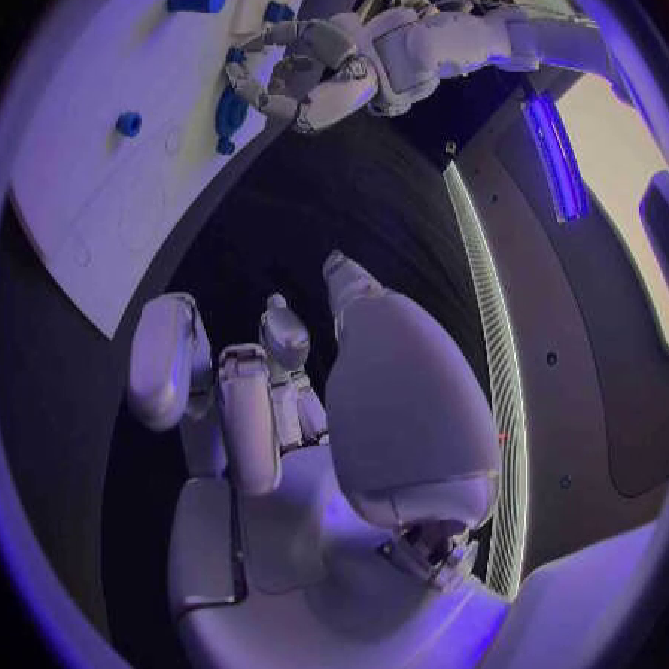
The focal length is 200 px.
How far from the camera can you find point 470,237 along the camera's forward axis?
1.976m

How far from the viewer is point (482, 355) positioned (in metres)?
1.531

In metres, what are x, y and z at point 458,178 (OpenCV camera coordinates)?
(1.810, -1.828, 2.252)

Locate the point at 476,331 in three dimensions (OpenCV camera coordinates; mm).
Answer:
(1308, -13, 1584)

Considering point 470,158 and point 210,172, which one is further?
point 470,158

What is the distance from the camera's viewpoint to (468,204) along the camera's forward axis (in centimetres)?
203.3

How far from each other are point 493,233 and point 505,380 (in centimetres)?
126.7

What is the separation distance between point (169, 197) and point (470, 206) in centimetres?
292.3

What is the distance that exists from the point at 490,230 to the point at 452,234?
0.465 meters

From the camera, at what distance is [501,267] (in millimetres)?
1534

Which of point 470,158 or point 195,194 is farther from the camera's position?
point 470,158

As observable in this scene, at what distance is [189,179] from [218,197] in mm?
132

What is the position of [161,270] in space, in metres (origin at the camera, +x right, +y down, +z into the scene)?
(-0.237, -0.068, 0.210)

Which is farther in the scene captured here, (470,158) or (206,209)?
(470,158)

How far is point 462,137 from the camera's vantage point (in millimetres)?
2095

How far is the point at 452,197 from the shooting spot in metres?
2.343

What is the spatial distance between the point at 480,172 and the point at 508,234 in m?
0.987

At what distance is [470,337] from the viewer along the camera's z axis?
4.852 feet

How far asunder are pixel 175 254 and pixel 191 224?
0.046 metres

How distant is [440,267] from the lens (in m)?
1.503

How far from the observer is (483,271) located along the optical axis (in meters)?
1.743
